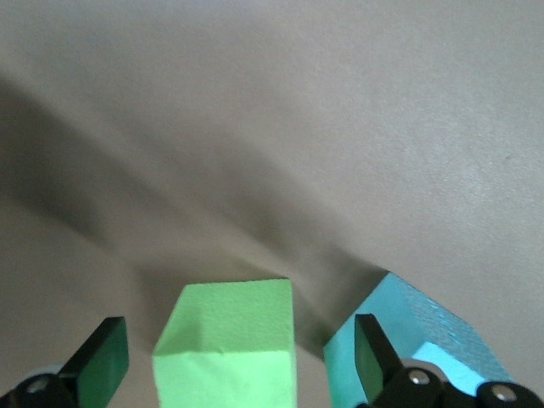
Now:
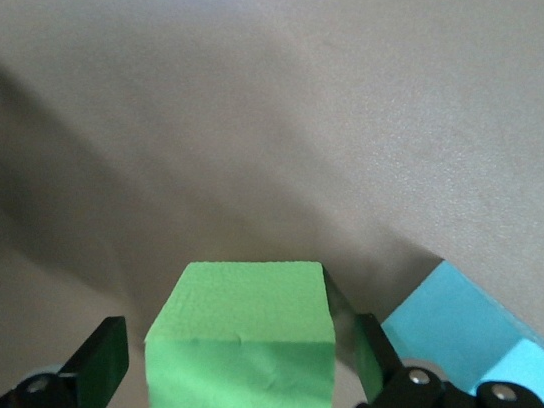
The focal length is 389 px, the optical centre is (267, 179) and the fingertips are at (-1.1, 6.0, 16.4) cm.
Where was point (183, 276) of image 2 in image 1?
[181, 298]
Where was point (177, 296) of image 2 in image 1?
[176, 317]
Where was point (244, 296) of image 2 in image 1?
[227, 314]
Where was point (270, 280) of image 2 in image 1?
[248, 299]
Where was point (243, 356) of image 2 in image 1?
[224, 365]
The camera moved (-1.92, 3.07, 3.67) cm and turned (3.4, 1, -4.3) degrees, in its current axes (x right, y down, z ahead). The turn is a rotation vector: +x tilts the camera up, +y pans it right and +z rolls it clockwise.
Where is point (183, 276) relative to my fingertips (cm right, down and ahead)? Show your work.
In image 1: (181, 298)
Lens distortion: small
With the camera's turn undone = (181, 298) rotated by (-3.4, -1, 4.3) degrees = (162, 317)
Shift in y = 317 − 276 = 41 px
Pixels from centre = 317 − 179 = 138 px
Depth = (focal length × move down − pixels from centre × move ahead) / shift = (389 × 3.07 − 138 × 3.67) / 41 = (1194.23 − 506.46) / 41 = 687.77 / 41 = 16.8 cm
Right of the camera = (x − centre x) × depth / focal length = (183 − 267) × 16.8 / 389 = -3.6 cm
Down from the camera = (y − centre y) × depth / focal length = (276 − 179) × 16.8 / 389 = 4.2 cm
Offset = (right, down, depth) − fingertips = (-3.6, 4.2, 16.8) − (-1.1, 6.0, 16.4) = (-2.5, -1.8, 0.4) cm
Would the fingertips close on that exact spot? maybe
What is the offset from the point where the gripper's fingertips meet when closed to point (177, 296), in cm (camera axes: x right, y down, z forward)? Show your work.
In image 1: (176, 317)
Lens distortion: small
With the camera's turn undone = (176, 317) rotated by (-3.4, -1, 4.3) degrees = (155, 337)
Shift in y = 337 − 296 = 41 px
Pixels from centre = 337 − 179 = 158 px
Depth = (focal length × move down − pixels from centre × move ahead) / shift = (389 × 3.07 − 158 × 3.67) / 41 = (1194.23 − 579.86) / 41 = 614.37 / 41 = 15.0 cm
Right of the camera = (x − centre x) × depth / focal length = (177 − 267) × 15.0 / 389 = -3.5 cm
Down from the camera = (y − centre y) × depth / focal length = (296 − 179) × 15.0 / 389 = 4.5 cm
Offset = (right, down, depth) − fingertips = (-3.5, 4.5, 15.0) − (-1.1, 6.0, 16.4) = (-2.4, -1.5, -1.4) cm
Would the fingertips close on that exact spot? maybe
